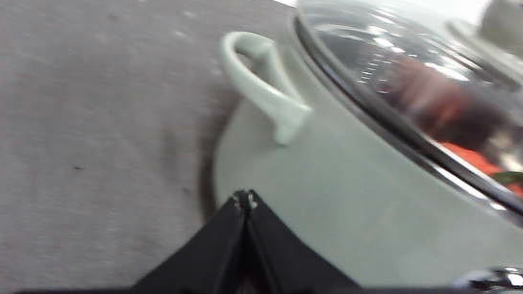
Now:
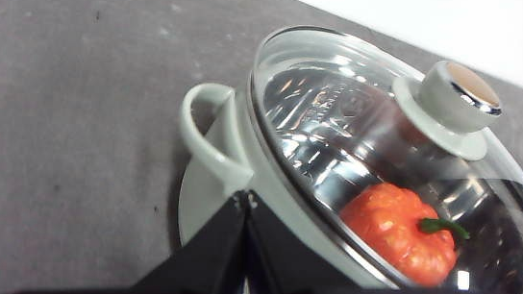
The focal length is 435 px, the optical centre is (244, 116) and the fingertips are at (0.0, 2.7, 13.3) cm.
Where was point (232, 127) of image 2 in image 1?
[279, 71]
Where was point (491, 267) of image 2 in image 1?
out of view
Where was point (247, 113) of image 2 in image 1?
[296, 53]
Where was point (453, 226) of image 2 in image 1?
out of view
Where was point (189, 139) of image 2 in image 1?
[238, 76]
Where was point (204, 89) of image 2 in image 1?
[242, 38]
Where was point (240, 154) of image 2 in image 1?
[294, 93]
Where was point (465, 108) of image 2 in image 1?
out of view
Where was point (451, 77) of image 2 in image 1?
[518, 0]
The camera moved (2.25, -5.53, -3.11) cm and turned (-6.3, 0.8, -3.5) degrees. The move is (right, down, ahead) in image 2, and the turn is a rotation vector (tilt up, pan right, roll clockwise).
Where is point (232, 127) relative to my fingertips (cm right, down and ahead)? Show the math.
In image 1: (279, 71)
Lens distortion: small
With the camera's turn undone = (279, 71) rotated by (6.3, -0.8, 3.5) degrees = (278, 24)
Disparity in y = 24 - 127 = -103 px
Pixels from centre = 24 - 116 = -92 px
Depth = (focal length * move down - pixels from centre * move ahead) / disparity = (435 * (-5.53) - (-92) * (-3.11)) / (-103) = (-2405.55 - 286.12) / (-103) = -2691.67 / (-103) = 26.1 cm
Right of the camera = (x - centre x) * depth / focal length = (232 - 244) * 26.1 / 435 = -0.7 cm
Down from the camera = (y - centre y) * depth / focal length = (127 - 116) * 26.1 / 435 = 0.7 cm
Offset = (right, down, depth) - fingertips = (-0.7, 0.7, 26.1) - (0.0, 2.7, 13.3) = (-0.7, -2.0, 12.8) cm
Between the fingers? no
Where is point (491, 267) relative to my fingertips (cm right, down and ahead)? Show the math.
In image 1: out of view, so can't triangulate
Depth by eye ~ 30.9 cm
Right of the camera ~ 17.4 cm
Down from the camera ~ 10.6 cm
Offset = (right, down, depth) - fingertips = (17.4, 10.6, 30.9) - (0.0, 2.7, 13.3) = (17.4, 7.9, 17.6) cm
Between the fingers? no
